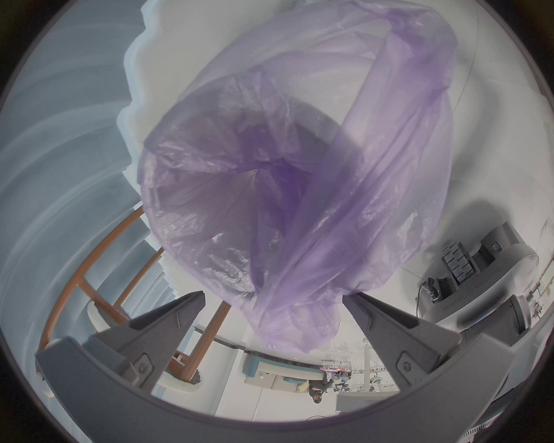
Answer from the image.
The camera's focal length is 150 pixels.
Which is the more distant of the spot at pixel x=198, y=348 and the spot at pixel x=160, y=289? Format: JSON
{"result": "spot at pixel x=160, y=289"}
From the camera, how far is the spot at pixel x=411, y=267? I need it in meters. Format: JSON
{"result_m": 0.389}
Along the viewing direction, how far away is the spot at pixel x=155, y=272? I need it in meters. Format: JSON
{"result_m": 0.740}
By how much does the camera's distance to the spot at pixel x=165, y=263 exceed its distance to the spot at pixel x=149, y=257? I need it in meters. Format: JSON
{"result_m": 0.161}
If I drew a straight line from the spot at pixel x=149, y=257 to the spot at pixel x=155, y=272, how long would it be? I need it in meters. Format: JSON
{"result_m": 0.197}
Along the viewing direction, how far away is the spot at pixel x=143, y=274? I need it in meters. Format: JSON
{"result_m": 0.528}
